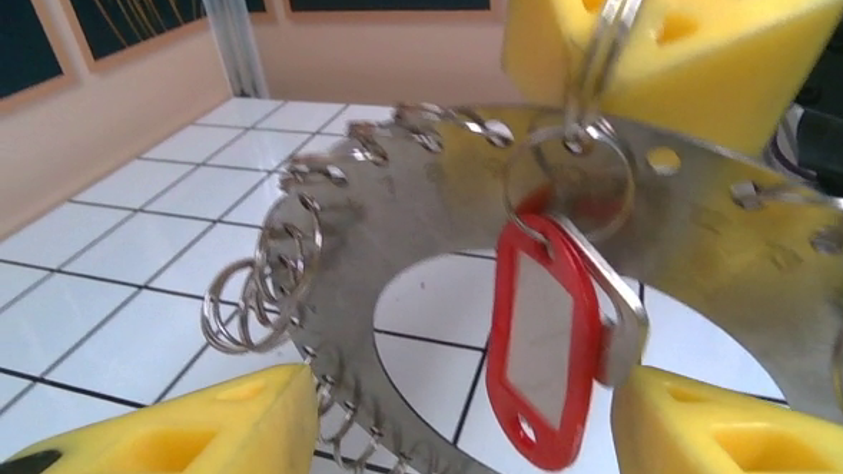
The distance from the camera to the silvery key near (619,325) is 0.078 meters.
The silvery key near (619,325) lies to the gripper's right.
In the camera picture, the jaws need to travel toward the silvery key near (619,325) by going up.
